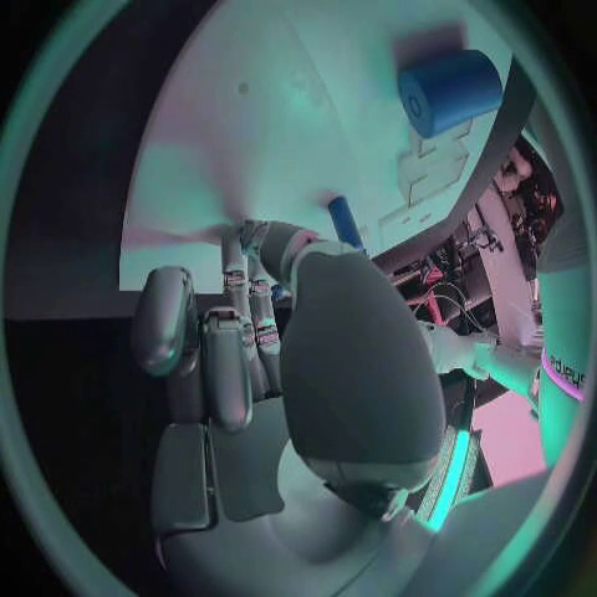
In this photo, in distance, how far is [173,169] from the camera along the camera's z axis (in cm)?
6.2

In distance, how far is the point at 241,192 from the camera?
0.094 m

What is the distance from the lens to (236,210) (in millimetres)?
106

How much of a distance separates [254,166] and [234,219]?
0.039 meters

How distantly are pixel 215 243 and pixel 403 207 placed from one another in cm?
21.9

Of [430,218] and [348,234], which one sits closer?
[348,234]

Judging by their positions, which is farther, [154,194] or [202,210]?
[202,210]

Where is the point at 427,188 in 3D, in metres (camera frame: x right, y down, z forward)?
(0.133, -0.088, 0.125)

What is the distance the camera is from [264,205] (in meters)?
0.112

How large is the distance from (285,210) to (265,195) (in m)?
0.024

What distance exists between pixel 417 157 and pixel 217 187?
14.8 centimetres

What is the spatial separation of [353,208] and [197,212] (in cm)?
14.1

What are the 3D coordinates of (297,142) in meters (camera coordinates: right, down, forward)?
(0.001, -0.069, 0.079)

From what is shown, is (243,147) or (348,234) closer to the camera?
(243,147)

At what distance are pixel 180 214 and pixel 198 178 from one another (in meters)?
0.026

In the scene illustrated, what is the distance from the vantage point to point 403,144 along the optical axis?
94 mm

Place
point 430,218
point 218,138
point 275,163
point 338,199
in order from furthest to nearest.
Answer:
point 430,218 > point 338,199 > point 275,163 > point 218,138

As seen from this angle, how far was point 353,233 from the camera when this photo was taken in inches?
4.58

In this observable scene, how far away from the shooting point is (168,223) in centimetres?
8.7

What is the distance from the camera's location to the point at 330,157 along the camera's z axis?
94mm

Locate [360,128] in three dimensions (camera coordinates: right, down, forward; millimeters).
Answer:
(40, -83, 79)

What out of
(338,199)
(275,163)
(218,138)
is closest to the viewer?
(218,138)

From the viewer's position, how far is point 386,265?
0.495 metres
